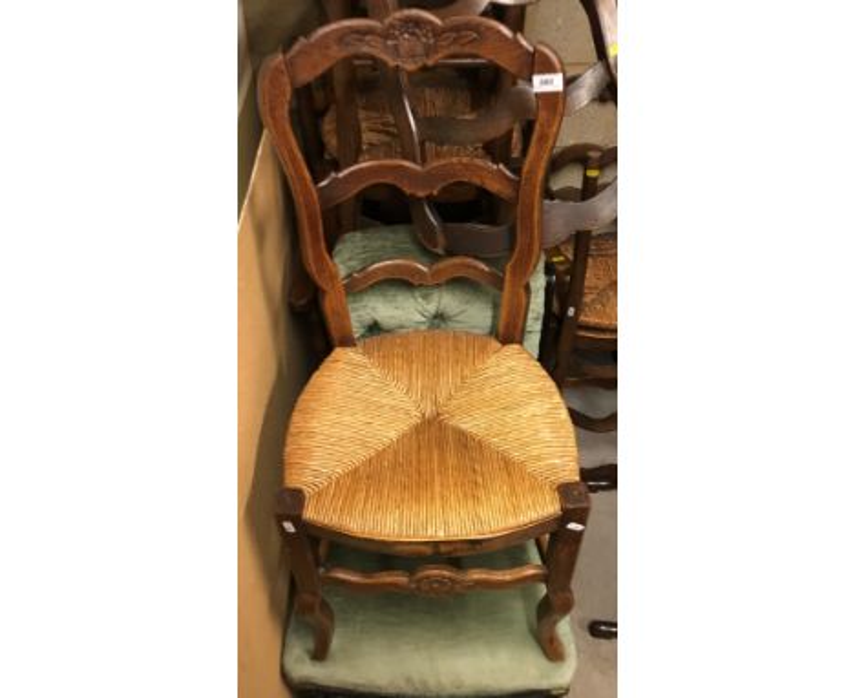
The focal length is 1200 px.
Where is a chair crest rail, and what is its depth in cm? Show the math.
Position in the image: (410, 44)
Edges: (287, 53), (525, 41)
Span in pixels = sqrt((525 - 287)**2 + (53 - 41)**2) = 238 px
Physical span ~ 36.0 cm
Distance from the camera = focal length * physical span / span in pixels = 1200 * 36.0 / 238 = 181.5 cm
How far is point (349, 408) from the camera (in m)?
2.048
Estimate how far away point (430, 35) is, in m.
1.806
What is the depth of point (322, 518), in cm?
188.8
